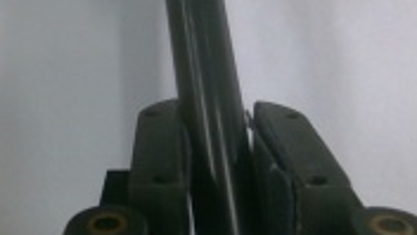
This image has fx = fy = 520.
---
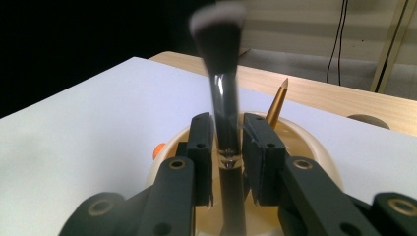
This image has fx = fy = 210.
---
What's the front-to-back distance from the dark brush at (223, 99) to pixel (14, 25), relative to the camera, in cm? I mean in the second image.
51.5 centimetres

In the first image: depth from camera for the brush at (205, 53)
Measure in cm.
9.1 centimetres

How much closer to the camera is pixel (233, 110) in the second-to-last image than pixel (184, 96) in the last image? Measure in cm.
27.5 centimetres

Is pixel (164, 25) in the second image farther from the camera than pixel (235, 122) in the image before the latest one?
yes

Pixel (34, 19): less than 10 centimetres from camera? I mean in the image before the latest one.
no

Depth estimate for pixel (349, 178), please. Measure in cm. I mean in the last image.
19.5 centimetres

